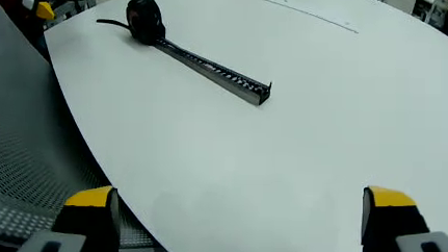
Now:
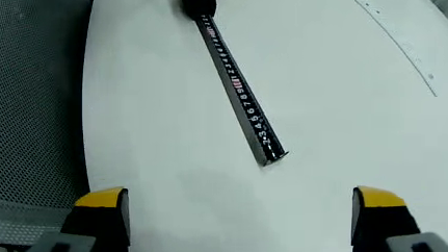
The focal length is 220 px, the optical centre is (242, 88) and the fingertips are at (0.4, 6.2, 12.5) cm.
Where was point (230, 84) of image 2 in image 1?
[202, 69]
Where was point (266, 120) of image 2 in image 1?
[244, 76]
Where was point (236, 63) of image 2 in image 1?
[201, 56]
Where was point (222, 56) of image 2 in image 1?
[187, 56]
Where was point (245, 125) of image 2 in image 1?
[228, 86]
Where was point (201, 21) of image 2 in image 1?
[158, 43]
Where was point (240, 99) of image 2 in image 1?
[216, 73]
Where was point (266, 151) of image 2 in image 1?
[255, 93]
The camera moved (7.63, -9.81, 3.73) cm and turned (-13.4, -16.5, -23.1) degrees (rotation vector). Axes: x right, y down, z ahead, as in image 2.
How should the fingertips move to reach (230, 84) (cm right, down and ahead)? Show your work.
In image 1: (202, 69)
Lens distortion: small
Corrected for the turn = (202, 69) rotated by (13.4, 16.5, 23.1) degrees = (286, 14)
Disparity in y = 14 - 84 = -70 px
Pixels from centre = 14 - 88 = -74 px
Depth = (focal length * move down - pixels from centre * move ahead) / disparity = (220 * (-9.81) - (-74) * 3.73) / (-70) = (-2158.2 - (-276.02)) / (-70) = -1882.18 / (-70) = 26.9 cm
Right of the camera = (x - centre x) * depth / focal length = (230 - 242) * 26.9 / 220 = -1.5 cm
Down from the camera = (y - centre y) * depth / focal length = (84 - 88) * 26.9 / 220 = -0.5 cm
Offset = (right, down, depth) - fingertips = (-1.5, -0.5, 26.9) - (0.4, 6.2, 12.5) = (-1.9, -6.7, 14.4) cm
Between the fingers? no
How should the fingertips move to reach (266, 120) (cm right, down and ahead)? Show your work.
In image 1: (244, 76)
Lens distortion: small
Corrected for the turn = (244, 76) rotated by (13.4, 16.5, 23.1) degrees = (325, 37)
Disparity in y = 37 - 120 = -83 px
Pixels from centre = 37 - 88 = -51 px
Depth = (focal length * move down - pixels from centre * move ahead) / disparity = (220 * (-9.81) - (-51) * 3.73) / (-83) = (-2158.2 - (-190.23)) / (-83) = -1967.97 / (-83) = 23.7 cm
Right of the camera = (x - centre x) * depth / focal length = (266 - 242) * 23.7 / 220 = 2.6 cm
Down from the camera = (y - centre y) * depth / focal length = (120 - 88) * 23.7 / 220 = 3.4 cm
Offset = (right, down, depth) - fingertips = (2.6, 3.4, 23.7) - (0.4, 6.2, 12.5) = (2.2, -2.8, 11.2) cm
Between the fingers? no
